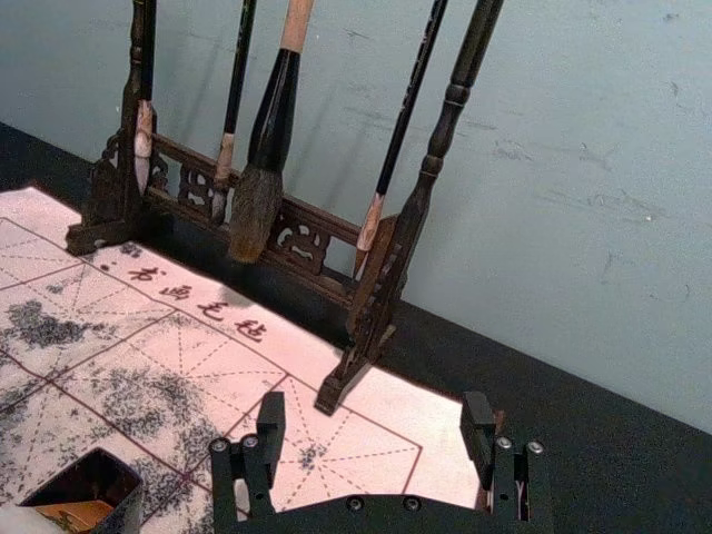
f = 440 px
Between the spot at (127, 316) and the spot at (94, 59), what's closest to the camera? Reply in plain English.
Going with the spot at (127, 316).
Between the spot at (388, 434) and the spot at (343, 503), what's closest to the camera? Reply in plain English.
Going with the spot at (343, 503).
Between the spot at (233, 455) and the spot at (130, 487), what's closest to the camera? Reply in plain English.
Going with the spot at (233, 455).
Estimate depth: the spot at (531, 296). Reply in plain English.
Approximately 0.389 m.
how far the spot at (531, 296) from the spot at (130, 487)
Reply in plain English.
My estimate is 0.334 m.
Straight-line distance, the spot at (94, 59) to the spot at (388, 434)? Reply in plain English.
About 0.511 m apart.
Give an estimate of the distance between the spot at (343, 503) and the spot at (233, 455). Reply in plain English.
Just about 0.048 m.
